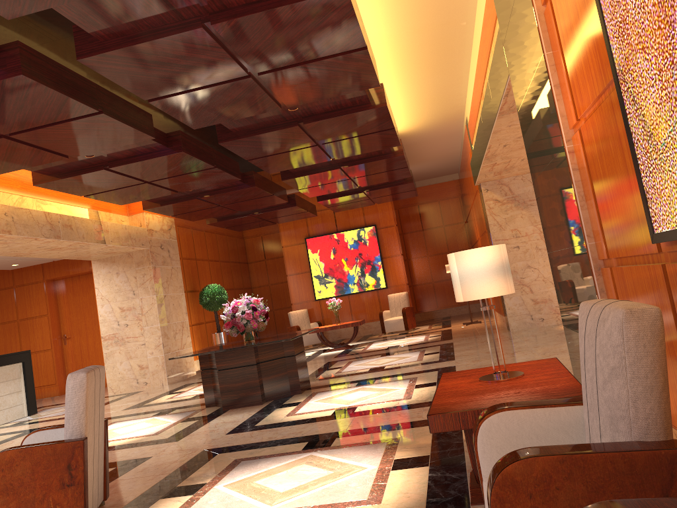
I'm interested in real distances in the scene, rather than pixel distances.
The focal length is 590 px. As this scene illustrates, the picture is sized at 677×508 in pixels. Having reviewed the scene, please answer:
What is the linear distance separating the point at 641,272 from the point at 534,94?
5.82 ft

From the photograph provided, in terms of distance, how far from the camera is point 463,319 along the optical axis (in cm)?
1515

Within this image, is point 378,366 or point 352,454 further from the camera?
point 378,366

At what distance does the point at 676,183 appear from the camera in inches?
80.5

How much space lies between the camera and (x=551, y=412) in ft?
7.39

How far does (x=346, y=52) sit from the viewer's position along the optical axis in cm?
533

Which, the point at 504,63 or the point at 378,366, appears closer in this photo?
the point at 504,63

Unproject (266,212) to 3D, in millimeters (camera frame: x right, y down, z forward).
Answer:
(-1640, -405, 13268)

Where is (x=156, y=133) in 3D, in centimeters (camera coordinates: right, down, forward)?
(-225, -119, 724)

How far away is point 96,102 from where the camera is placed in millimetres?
5634

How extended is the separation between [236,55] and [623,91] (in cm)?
345

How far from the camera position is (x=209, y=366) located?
7754 mm

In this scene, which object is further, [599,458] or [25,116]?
[25,116]

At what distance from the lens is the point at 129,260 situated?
11.9 m

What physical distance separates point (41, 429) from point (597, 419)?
3.61m

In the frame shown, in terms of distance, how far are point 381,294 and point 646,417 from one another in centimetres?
1397

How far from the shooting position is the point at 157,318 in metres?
11.7

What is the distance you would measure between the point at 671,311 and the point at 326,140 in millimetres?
6063

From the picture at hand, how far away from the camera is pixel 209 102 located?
19.4 feet

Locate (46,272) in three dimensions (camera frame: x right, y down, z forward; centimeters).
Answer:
(-682, 97, 1368)

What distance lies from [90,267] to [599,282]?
40.6 ft

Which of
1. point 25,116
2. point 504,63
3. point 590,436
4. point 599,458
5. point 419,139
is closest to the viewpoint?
point 599,458

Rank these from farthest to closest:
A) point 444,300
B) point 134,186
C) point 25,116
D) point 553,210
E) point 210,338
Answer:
1. point 444,300
2. point 210,338
3. point 134,186
4. point 25,116
5. point 553,210
